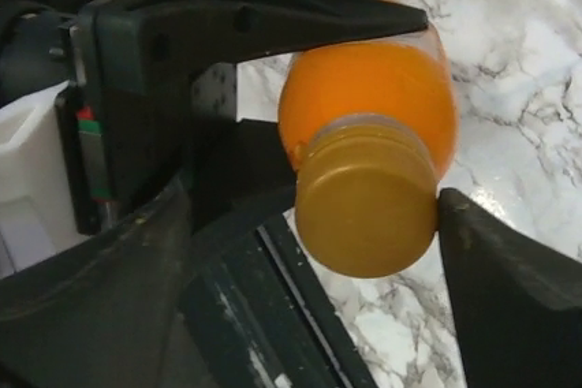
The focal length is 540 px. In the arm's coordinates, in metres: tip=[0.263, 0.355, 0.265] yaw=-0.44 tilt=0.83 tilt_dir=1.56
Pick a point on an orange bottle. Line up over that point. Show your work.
Orange bottle: at (368, 119)
Spot straight below the gripper: (312, 199)
Gap right in the image ≈ 0.010 m
Gap up in the image ≈ 0.020 m
Image right, in the arm's axes = (cos(yaw), sin(yaw)) = (cos(-0.44), sin(-0.44)) = (0.905, -0.426)
Image up, in the arm's axes = (-sin(yaw), cos(yaw)) = (0.426, 0.905)
Move = gap right × image right + gap up × image up = 0.010 × (0.905, -0.426) + 0.020 × (0.426, 0.905) = (0.018, 0.014) m
Target = tip + move = (0.263, 0.355) + (0.018, 0.014) = (0.281, 0.369) m
Distance to move = √(0.018² + 0.014²) = 0.023 m
Lined up already (within 0.02 m)? 0.023 ≥ 0.02, so no
